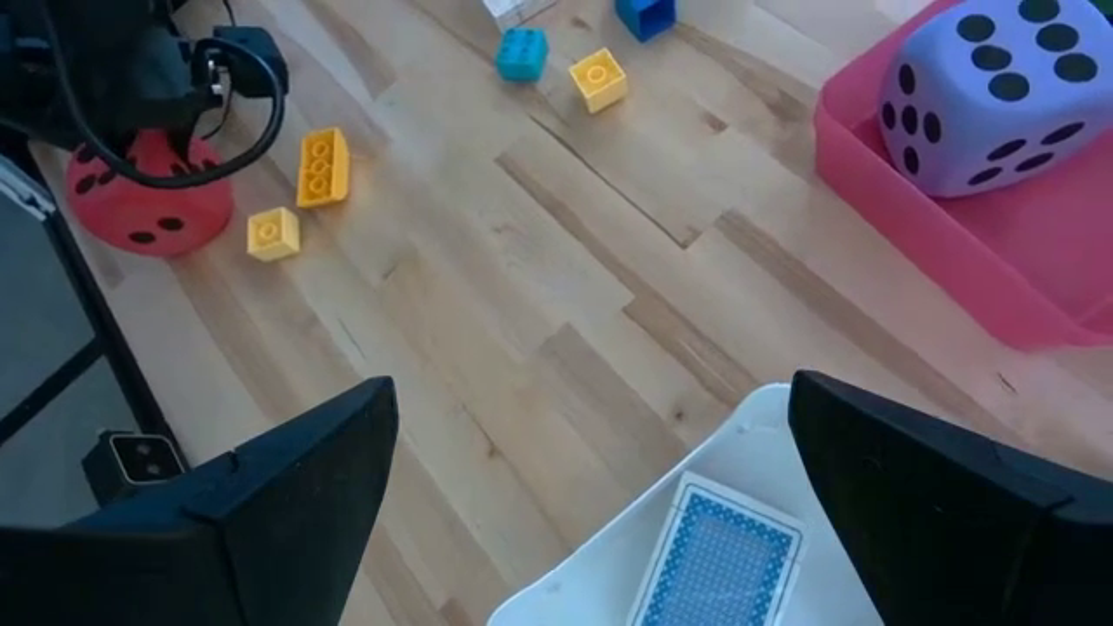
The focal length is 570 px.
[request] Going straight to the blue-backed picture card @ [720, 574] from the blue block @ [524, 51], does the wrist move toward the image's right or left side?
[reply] right
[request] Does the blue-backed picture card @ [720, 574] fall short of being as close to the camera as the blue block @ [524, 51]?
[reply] no
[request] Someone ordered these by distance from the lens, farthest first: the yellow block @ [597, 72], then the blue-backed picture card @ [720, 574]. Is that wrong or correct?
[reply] correct
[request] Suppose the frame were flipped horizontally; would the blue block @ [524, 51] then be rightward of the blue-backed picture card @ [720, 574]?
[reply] yes
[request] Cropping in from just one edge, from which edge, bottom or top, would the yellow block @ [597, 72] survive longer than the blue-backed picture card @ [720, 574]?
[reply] bottom
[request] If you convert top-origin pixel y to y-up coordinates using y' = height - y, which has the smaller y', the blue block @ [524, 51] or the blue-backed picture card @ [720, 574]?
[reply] the blue-backed picture card
